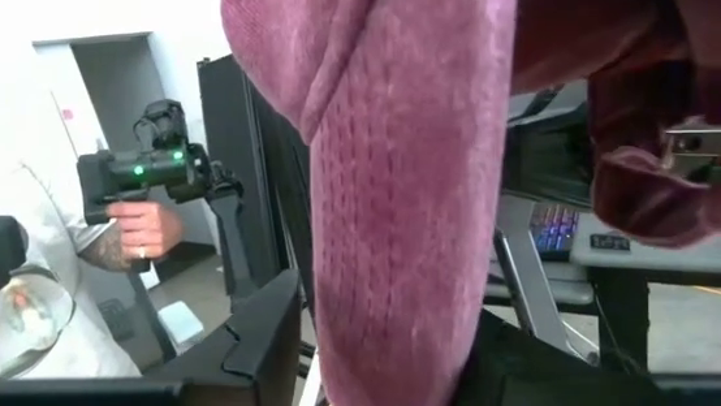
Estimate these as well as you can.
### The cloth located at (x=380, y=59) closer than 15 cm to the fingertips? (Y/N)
Y

